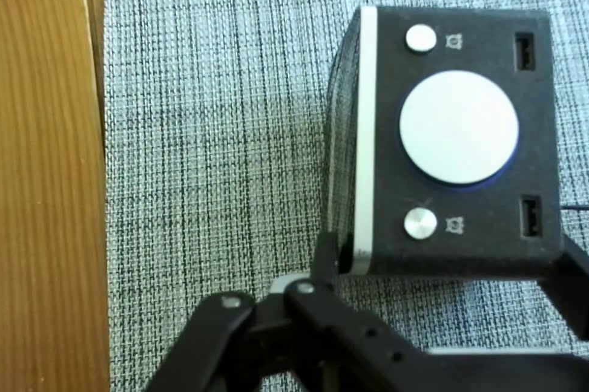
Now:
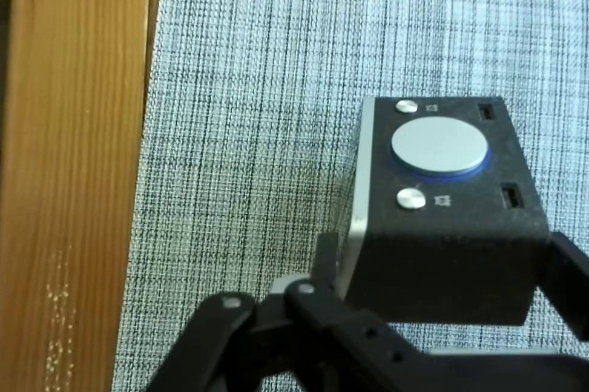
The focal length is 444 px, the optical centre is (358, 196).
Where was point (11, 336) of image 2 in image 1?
out of view
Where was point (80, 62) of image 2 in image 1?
[24, 147]
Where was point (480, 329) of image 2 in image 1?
hidden
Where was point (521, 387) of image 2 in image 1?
on the gripper
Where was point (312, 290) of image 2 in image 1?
on the gripper
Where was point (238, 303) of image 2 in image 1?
on the gripper
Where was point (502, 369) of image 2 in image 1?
on the gripper
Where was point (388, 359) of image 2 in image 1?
on the gripper
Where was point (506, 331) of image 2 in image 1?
out of view
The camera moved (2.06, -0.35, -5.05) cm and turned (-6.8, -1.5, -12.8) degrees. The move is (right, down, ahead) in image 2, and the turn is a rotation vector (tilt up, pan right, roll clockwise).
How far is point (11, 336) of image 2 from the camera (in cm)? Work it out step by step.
Match in image 1: out of view, so can't triangulate
Depth ≈ 25.2 cm
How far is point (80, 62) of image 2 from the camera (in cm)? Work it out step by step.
Match in image 1: (24, 147)
Lens distortion: small
Without the rotation = (24, 147) rotated by (6.8, 1.5, 12.8) degrees = (57, 21)
Shift in y = 21 − 62 = -41 px
Pixels from centre = 21 − 196 = -175 px
Depth = (focal length × move down − pixels from centre × move ahead) ÷ shift = (444 × (-0.35) − (-175) × (-5.05)) ÷ (-41) = (-155.4 − 883.75) ÷ (-41) = -1039.15 ÷ (-41) = 25.3 cm
